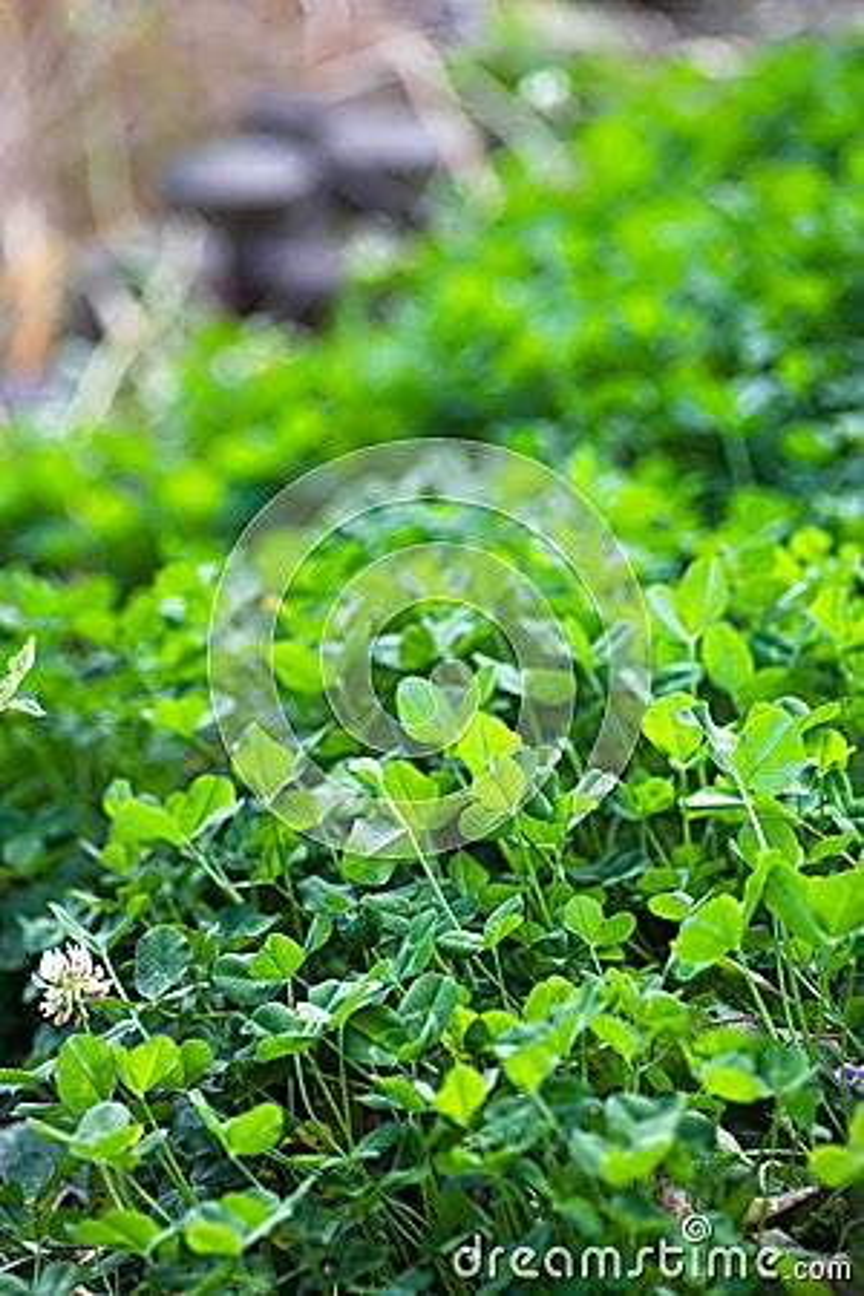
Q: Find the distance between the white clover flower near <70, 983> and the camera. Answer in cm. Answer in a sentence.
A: The distance from the camera to the white clover flower near <70, 983> is 64 centimeters.
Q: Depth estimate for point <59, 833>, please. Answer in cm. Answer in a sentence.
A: Relative to the camera, point <59, 833> sits at a depth of 81 centimeters.
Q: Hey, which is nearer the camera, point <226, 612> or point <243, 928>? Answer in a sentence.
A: Comparing point <226, 612> and point <243, 928>, the smaller distance from the camera belongs to point <243, 928>.
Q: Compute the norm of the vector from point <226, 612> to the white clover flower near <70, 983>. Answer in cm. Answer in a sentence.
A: The distance separating point <226, 612> and the white clover flower near <70, 983> is roughly 21 centimeters.
